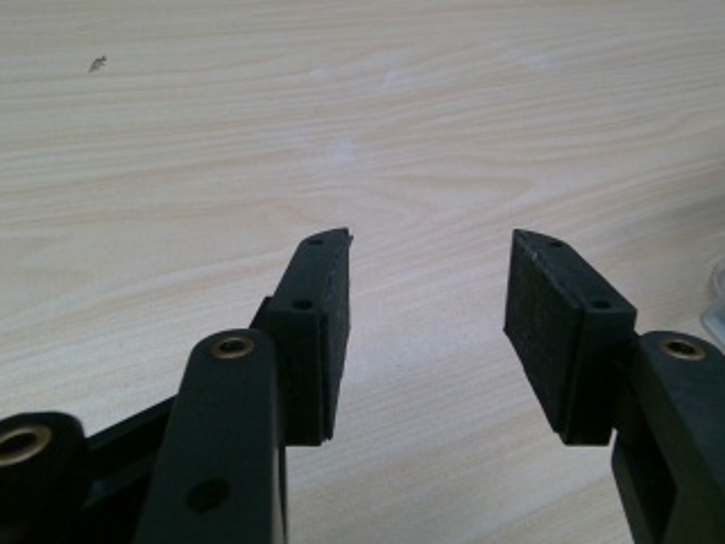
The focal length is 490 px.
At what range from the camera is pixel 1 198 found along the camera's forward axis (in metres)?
0.211

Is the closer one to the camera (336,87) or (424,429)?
(424,429)

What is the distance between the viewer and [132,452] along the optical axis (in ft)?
0.225

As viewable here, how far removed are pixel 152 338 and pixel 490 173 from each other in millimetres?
171

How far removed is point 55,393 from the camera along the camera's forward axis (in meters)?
0.163

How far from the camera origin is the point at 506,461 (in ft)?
0.522

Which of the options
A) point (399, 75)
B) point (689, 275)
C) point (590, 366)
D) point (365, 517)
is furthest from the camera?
point (399, 75)

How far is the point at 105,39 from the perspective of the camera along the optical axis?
0.941 feet

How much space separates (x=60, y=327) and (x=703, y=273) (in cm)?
26.7

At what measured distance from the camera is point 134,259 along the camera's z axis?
19.7 centimetres

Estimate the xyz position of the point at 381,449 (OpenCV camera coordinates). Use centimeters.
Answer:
(0.7, 5.7, 15.8)

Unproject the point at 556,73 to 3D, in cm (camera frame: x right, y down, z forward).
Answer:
(12.7, -13.0, 31.2)

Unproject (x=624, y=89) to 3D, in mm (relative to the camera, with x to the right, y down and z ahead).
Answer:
(172, -120, 309)

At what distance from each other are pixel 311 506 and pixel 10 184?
18.3cm

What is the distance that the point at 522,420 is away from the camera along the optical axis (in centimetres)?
16.8

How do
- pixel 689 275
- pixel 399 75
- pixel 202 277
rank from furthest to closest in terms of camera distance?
pixel 399 75
pixel 689 275
pixel 202 277

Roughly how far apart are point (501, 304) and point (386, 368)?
5.7 cm

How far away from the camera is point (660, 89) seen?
31.4 centimetres

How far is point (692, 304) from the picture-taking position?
20.5 cm

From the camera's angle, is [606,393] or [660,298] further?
[660,298]

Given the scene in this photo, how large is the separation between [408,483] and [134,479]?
0.106m

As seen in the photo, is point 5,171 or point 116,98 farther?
point 116,98

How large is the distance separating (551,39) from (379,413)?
0.305 m
